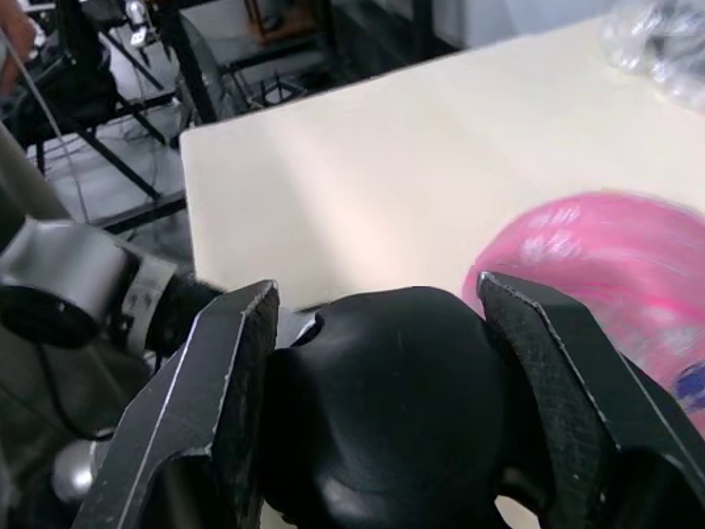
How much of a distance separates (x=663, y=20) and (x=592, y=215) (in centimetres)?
56.9

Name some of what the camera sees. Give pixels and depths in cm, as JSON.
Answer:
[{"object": "black handle", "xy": [386, 436], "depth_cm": 7.2}]

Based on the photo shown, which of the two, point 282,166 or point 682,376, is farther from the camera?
point 282,166

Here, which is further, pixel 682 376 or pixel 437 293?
pixel 682 376

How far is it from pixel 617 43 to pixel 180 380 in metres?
0.85

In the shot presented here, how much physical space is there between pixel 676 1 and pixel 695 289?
24.53 inches

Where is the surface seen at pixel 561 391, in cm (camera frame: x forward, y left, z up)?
(7.0, -2.8, -1.7)

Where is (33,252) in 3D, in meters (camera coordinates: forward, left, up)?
(0.313, 0.202, 0.008)

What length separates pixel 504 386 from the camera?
7.8cm

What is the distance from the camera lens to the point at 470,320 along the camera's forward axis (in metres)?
0.09

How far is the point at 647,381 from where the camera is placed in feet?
0.22

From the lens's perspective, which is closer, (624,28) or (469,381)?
(469,381)

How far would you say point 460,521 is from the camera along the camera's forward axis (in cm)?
6.9

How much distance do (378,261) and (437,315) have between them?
0.45 metres

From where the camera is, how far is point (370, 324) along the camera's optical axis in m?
0.09

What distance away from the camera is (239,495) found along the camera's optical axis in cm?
6.6

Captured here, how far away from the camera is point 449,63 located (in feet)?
2.78

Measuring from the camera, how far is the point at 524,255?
304mm
